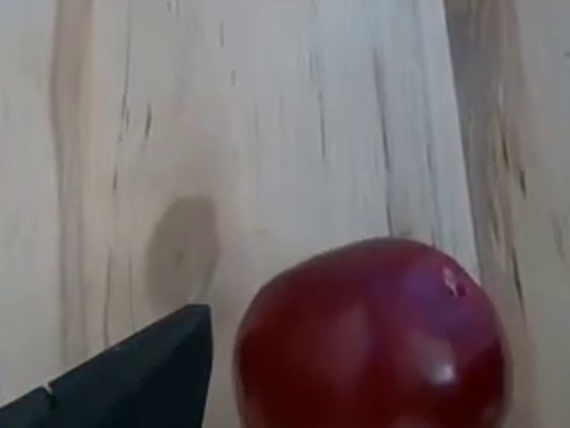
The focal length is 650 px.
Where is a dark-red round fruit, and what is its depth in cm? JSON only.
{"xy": [369, 347], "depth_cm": 9.8}
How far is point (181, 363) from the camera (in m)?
0.090
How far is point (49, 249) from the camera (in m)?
0.152
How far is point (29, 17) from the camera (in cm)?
16.7
